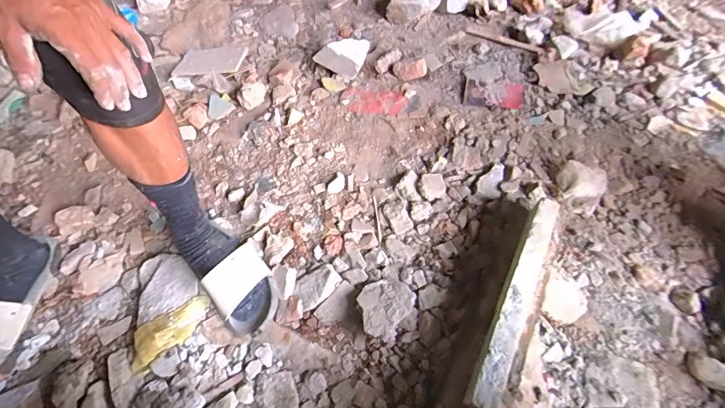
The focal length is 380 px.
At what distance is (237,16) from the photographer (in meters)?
1.28

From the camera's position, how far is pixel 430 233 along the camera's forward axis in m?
0.76

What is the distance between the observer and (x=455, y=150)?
0.87 meters

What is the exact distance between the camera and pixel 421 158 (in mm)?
869

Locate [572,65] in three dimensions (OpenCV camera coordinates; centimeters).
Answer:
(57.9, -38.0, 104.3)

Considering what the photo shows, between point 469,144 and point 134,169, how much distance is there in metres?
0.67

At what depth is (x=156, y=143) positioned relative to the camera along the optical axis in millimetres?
528

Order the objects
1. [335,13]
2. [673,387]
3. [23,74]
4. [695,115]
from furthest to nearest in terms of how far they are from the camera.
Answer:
[335,13] > [695,115] > [673,387] > [23,74]

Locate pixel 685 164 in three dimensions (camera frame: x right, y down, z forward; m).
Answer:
(0.718, -0.089, 0.842)

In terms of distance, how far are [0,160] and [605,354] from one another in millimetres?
1332

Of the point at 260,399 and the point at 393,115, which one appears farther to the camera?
the point at 393,115

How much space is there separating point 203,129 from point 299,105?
25.6cm

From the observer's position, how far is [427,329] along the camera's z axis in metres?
0.64

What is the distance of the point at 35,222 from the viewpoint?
33.44 inches

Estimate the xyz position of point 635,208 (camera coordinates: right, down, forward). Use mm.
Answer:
(557, 9, 775)

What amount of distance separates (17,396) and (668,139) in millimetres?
1367

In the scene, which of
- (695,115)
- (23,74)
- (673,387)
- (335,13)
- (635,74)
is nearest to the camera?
(23,74)

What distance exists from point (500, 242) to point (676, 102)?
0.67 metres

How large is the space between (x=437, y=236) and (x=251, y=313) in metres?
0.38

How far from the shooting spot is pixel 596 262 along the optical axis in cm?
70.0

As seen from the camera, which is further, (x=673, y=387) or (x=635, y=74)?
(x=635, y=74)

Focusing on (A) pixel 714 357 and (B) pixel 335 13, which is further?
(B) pixel 335 13

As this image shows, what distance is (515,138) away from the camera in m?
0.91
